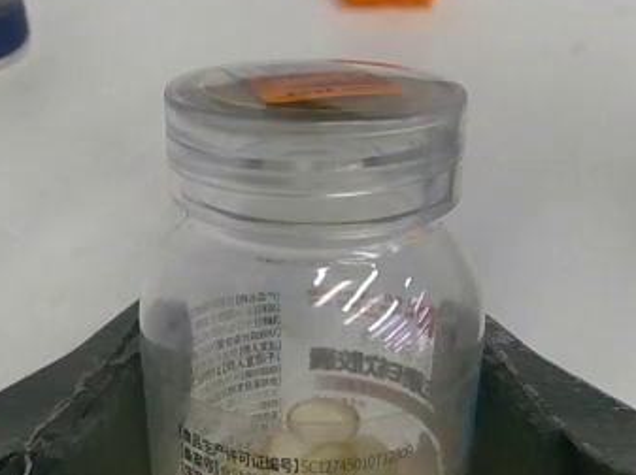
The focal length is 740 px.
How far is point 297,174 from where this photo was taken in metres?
0.082

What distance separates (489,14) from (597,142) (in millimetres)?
115

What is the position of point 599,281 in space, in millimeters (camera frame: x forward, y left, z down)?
(321, -122, 19)

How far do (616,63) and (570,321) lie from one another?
0.195 m

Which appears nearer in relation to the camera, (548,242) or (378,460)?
(378,460)

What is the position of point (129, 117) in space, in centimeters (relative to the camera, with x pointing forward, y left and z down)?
(35.3, 9.0, -5.7)

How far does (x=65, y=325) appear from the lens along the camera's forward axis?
0.278 m

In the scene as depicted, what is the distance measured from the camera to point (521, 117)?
15.17 inches

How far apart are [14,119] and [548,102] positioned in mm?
271

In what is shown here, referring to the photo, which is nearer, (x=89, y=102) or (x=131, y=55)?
(x=89, y=102)

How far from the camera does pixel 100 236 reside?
12.07 inches

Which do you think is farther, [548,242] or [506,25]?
[506,25]

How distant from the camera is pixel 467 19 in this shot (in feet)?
1.434

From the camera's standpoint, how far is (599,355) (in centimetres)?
29.6

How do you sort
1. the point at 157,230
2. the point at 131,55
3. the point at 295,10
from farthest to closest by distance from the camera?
1. the point at 295,10
2. the point at 131,55
3. the point at 157,230

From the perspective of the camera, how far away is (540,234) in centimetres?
33.5

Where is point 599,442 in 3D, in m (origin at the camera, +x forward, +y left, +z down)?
(0.078, -0.029, 0.021)

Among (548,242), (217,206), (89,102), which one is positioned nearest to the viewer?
(217,206)

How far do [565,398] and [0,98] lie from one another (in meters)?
0.329

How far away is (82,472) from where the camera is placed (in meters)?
0.086

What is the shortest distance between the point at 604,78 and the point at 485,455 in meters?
0.360

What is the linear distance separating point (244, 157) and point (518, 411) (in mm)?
45

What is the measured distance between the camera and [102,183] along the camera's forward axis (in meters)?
0.325
